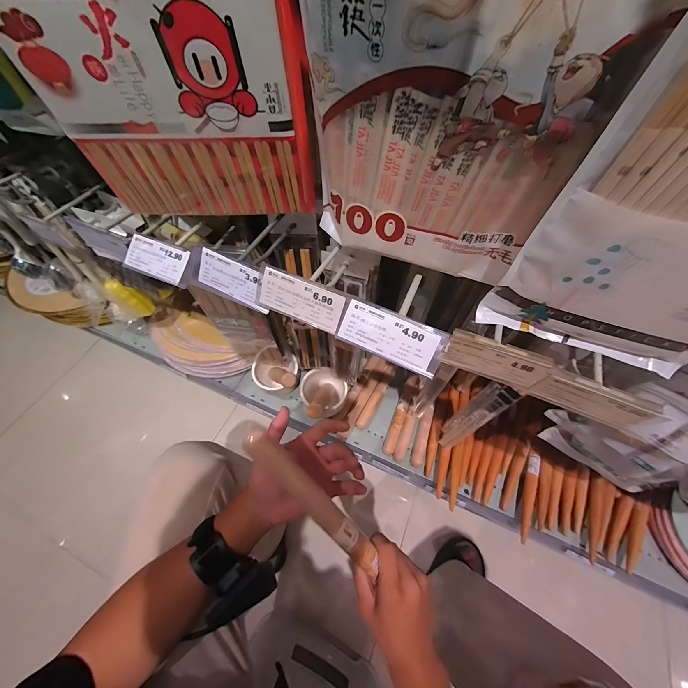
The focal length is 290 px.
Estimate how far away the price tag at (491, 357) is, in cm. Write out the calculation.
Endpoints: (449, 340), (547, 376)
Real size ≈ 9.4 cm
Size in pixels = √((547 - 449)² + (376 - 340)²) = 104 px
Distance from the camera = focal length · real size / size in pixels = 290 · 9.4 / 104 = 26.2 cm
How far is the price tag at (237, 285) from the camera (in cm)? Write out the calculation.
Endpoints: (197, 278), (268, 310)
Real size ≈ 8.4 cm
Size in pixels = √((268 - 197)² + (310 - 278)²) = 78 px
Distance from the camera = focal length · real size / size in pixels = 290 · 8.4 / 78 = 31.2 cm
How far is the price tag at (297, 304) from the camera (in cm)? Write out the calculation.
Endpoints: (261, 282), (341, 316)
Real size ≈ 8.7 cm
Size in pixels = √((341 - 261)² + (316 - 282)²) = 87 px
Distance from the camera = focal length · real size / size in pixels = 290 · 8.7 / 87 = 29.0 cm
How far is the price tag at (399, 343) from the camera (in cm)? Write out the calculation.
Endpoints: (342, 317), (441, 357)
Real size ≈ 10.1 cm
Size in pixels = √((441 - 342)² + (357 - 317)²) = 107 px
Distance from the camera = focal length · real size / size in pixels = 290 · 10.1 / 107 = 27.4 cm
